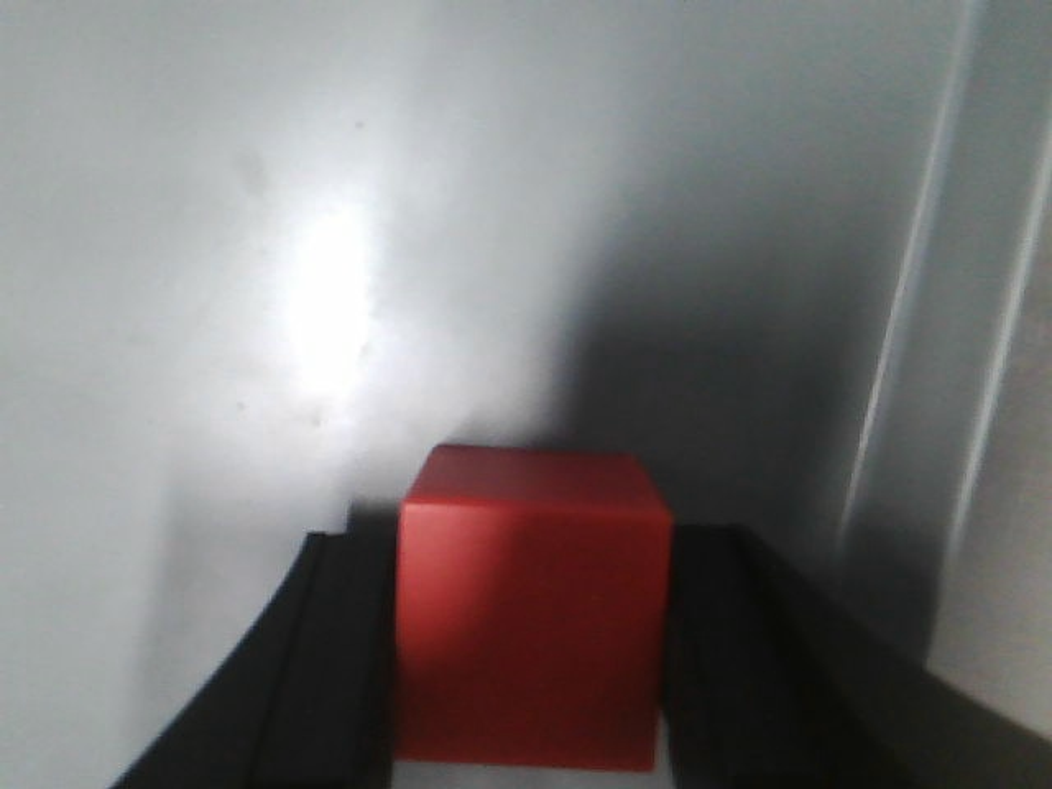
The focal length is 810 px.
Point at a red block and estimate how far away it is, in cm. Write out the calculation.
Position in the image: (535, 551)
Edges: (397, 601), (663, 614)
Size in pixels = √((663 - 397)² + (614 - 601)²) = 266 px
Physical size ≈ 3.4 cm
Distance from the camera = focal length × physical size / size in pixels = 810 × 3.4 / 266 = 10.4 cm
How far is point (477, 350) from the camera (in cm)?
14.1
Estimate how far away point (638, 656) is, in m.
0.106
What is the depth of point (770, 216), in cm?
13.9
